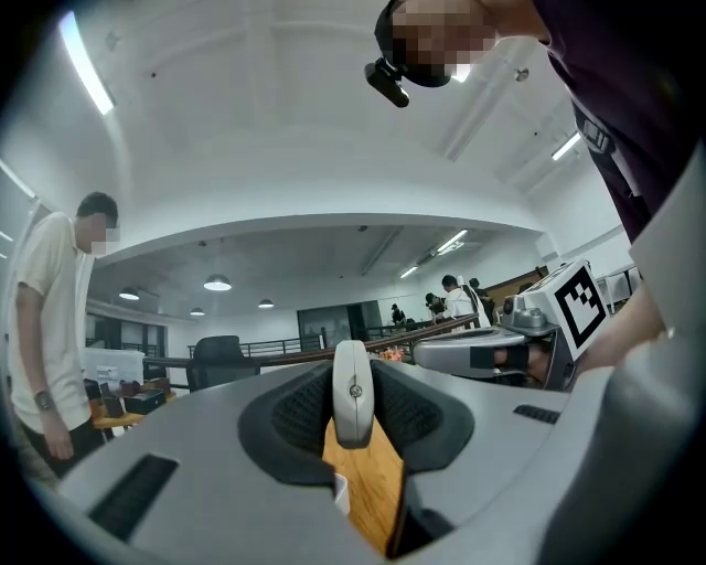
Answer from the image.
the point at (x=225, y=371) depth ... 0.83 m
range to the point at (x=235, y=172) ... 1.63 m
3D distance between the point at (x=279, y=217) and the point at (x=247, y=199) ... 0.49 m
lens-to-point at (x=267, y=361) distance ... 1.01 m
camera range to the point at (x=215, y=232) ... 1.43 m
range to the point at (x=247, y=199) ... 1.55 m
